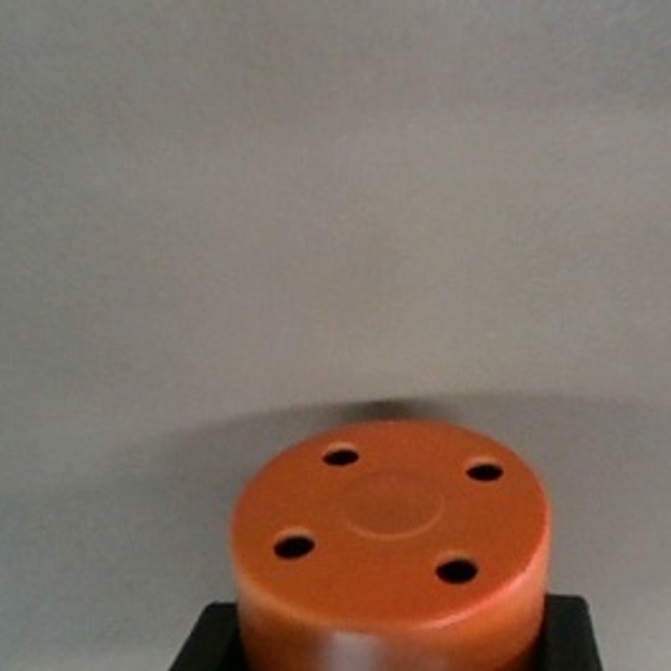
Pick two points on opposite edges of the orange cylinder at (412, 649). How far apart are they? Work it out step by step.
Actual span ~ 3.9 cm
Endpoints: (247, 649), (535, 649)
Apparent span = 535 - 247 = 288 px
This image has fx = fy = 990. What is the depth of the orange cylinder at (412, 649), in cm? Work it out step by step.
Depth = focal length * actual span / apparent span = 990 * 3.9 / 288 = 13.4 cm
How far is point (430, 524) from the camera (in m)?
0.14
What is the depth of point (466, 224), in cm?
15.6
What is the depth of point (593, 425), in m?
0.18
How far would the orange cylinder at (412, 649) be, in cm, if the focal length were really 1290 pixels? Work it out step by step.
Depth = focal length * actual span / apparent span = 1290 * 3.9 / 288 = 17.5 cm
